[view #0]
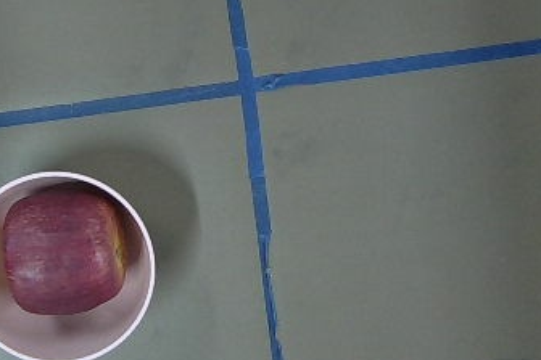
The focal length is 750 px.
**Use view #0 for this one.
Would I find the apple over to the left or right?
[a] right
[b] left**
[b] left

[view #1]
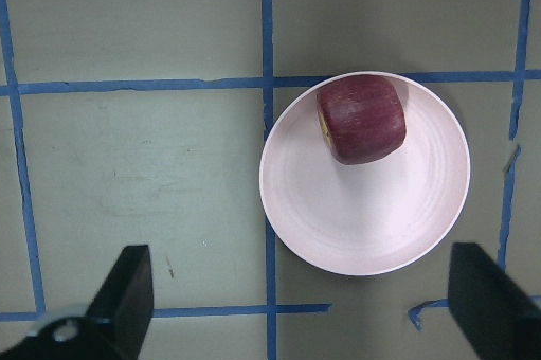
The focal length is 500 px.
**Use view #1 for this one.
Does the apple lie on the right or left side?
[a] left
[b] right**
[b] right

